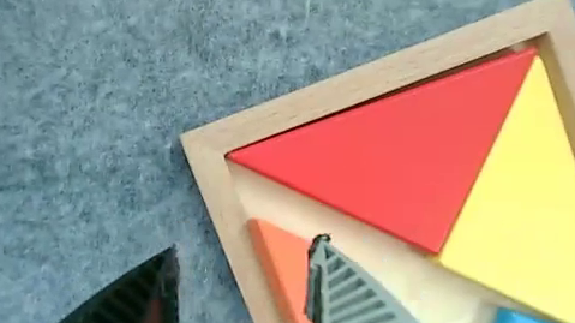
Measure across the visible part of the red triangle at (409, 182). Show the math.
Actual size ≈ 4.7 cm
Edge pixels: (380, 98), (433, 251)
Apparent size = sqrt((433 - 380)^2 + (251 - 98)^2) = 162 px
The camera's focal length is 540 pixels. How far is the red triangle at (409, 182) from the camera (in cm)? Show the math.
Depth = focal length * actual size / apparent size = 540 * 4.7 / 162 = 15.7 cm
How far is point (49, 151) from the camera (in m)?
0.161
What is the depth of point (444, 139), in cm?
15.8
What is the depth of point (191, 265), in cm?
16.5
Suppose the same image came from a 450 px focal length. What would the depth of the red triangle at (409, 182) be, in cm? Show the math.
Depth = focal length * actual size / apparent size = 450 * 4.7 / 162 = 13.1 cm
